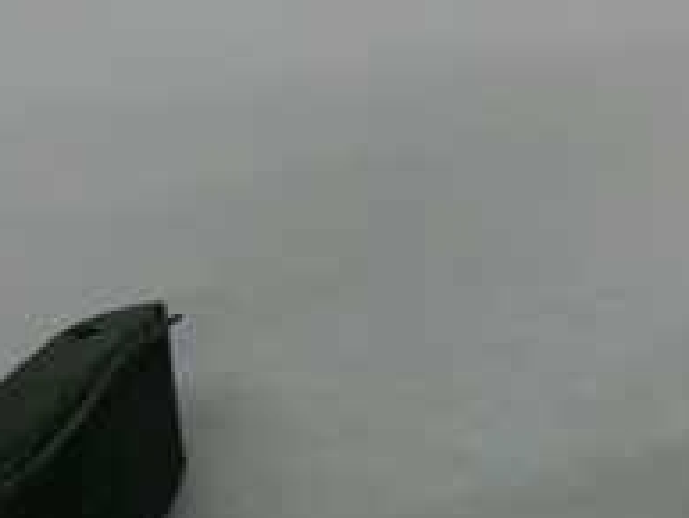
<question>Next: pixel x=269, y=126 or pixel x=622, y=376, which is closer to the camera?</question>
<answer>pixel x=622, y=376</answer>
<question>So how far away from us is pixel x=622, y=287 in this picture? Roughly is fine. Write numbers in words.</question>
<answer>eleven centimetres</answer>
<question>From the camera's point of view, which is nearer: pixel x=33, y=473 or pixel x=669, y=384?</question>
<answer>pixel x=33, y=473</answer>
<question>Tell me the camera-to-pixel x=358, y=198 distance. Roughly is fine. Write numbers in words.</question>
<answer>twelve centimetres</answer>
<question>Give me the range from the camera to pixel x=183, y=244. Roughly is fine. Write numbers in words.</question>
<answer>twelve centimetres</answer>
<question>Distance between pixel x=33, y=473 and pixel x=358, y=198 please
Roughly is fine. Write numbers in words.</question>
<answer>seven centimetres</answer>
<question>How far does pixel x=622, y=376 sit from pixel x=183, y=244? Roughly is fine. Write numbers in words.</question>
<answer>seven centimetres</answer>
